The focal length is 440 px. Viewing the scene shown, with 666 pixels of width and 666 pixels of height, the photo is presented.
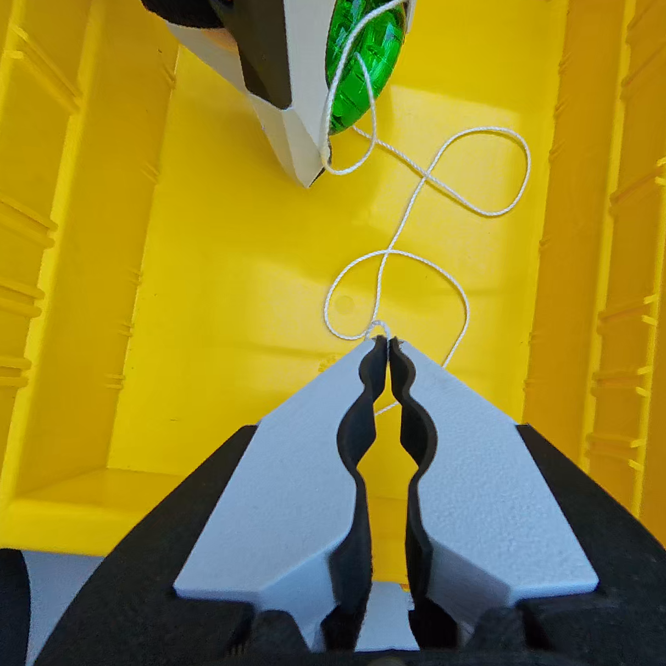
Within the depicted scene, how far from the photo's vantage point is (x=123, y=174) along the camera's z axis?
0.198 metres

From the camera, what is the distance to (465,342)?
20.4 cm

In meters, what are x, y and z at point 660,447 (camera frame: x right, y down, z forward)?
(0.098, 0.034, 0.116)

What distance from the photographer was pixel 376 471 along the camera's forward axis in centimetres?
19.6

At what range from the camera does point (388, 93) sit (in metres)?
0.224

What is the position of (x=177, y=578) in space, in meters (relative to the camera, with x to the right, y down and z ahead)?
(-0.022, 0.037, 0.066)

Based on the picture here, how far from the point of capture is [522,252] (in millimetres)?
210

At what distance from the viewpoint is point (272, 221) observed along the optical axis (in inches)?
8.48

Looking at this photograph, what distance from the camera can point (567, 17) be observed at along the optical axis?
0.748ft

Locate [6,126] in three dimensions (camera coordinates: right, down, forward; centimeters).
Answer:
(-9.0, -5.7, 14.8)

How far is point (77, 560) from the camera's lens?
196 mm

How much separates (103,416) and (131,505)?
50 mm

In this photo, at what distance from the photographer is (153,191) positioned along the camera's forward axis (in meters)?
0.217

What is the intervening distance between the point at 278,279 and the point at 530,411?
131 millimetres
